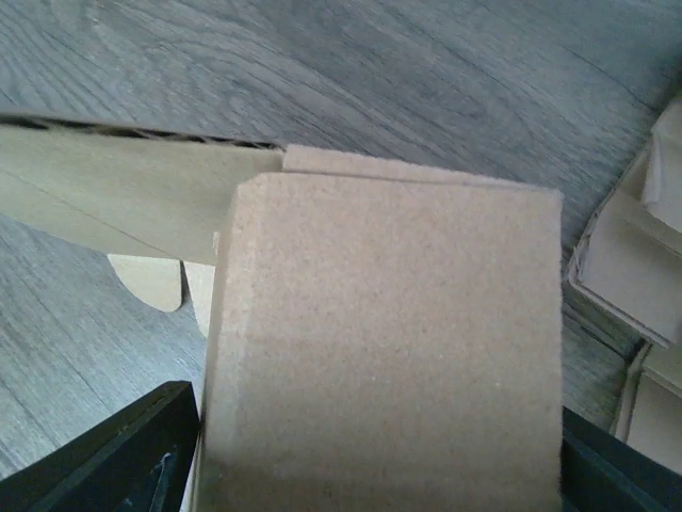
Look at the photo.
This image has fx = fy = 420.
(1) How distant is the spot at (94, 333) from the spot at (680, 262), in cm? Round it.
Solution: 35 centimetres
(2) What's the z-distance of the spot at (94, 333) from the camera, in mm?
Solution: 273 millimetres
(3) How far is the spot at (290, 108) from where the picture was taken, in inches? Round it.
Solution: 11 inches
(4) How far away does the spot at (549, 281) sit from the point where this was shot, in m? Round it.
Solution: 0.07 metres
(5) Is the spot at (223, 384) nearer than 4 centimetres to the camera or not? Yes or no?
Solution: no
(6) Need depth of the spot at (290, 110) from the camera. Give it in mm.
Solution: 284 millimetres
